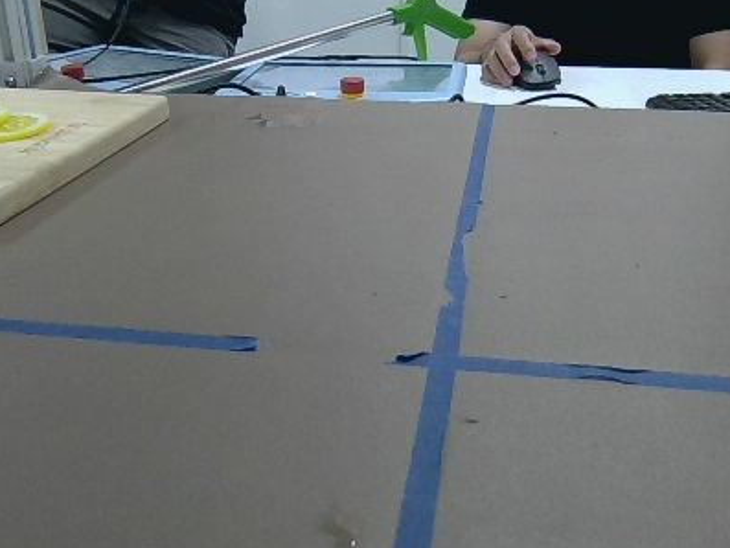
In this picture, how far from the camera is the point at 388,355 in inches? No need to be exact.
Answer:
13 in from the camera.
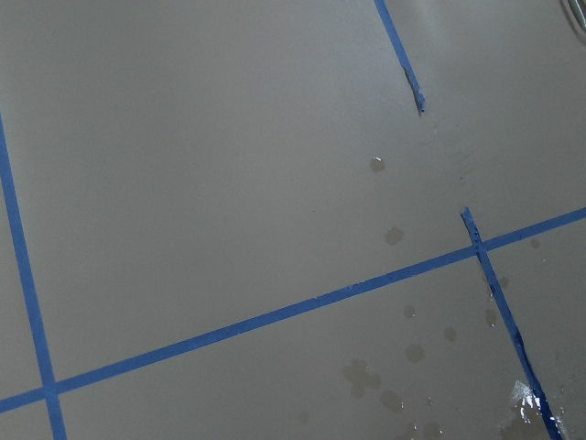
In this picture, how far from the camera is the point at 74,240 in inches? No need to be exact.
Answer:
15 in from the camera.
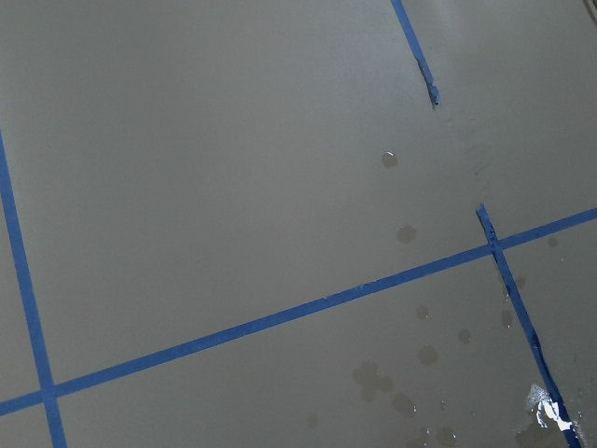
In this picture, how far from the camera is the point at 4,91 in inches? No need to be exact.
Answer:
15 in from the camera.
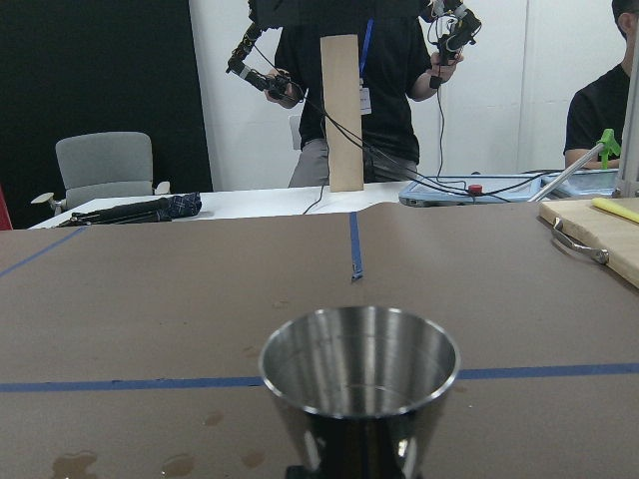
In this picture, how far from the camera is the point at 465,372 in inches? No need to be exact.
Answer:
12 in from the camera.
